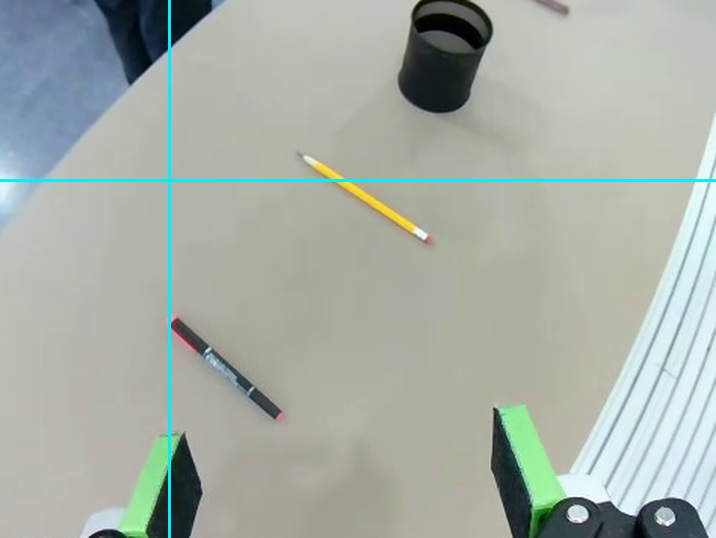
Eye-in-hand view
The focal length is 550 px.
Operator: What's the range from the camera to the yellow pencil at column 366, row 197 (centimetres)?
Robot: 53.3 cm
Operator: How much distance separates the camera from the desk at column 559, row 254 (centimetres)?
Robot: 53.1 cm
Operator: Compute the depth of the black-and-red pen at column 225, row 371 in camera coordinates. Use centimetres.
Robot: 46.2 cm
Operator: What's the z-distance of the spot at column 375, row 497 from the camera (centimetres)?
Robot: 44.5 cm
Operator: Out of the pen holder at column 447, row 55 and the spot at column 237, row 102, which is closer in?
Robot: the pen holder at column 447, row 55
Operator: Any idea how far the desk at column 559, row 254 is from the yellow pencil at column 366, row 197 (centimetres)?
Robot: 20.4 cm
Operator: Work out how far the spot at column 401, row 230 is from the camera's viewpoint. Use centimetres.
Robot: 52.7 cm
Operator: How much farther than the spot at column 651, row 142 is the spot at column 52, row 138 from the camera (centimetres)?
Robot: 101.6 cm
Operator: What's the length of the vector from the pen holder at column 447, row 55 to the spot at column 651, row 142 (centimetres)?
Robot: 29.3 cm
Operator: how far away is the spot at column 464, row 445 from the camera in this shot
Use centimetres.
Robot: 46.4 cm
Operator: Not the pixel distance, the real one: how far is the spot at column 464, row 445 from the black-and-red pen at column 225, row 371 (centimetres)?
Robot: 22.1 cm
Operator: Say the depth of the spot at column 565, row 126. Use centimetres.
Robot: 58.4 cm
